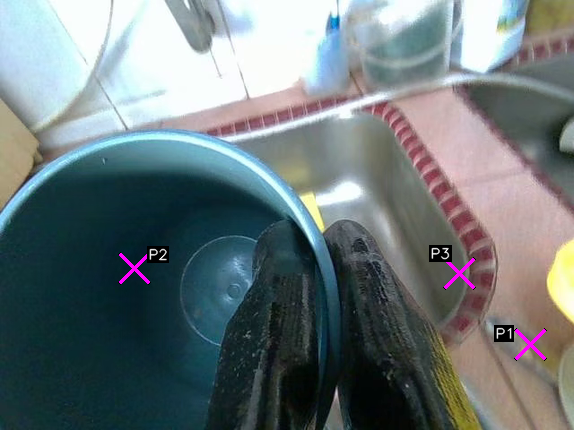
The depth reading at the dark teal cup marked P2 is 11 cm.
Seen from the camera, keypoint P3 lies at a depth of 29 cm.
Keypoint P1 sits 21 cm from the camera.
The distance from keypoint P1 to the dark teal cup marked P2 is 22 cm.
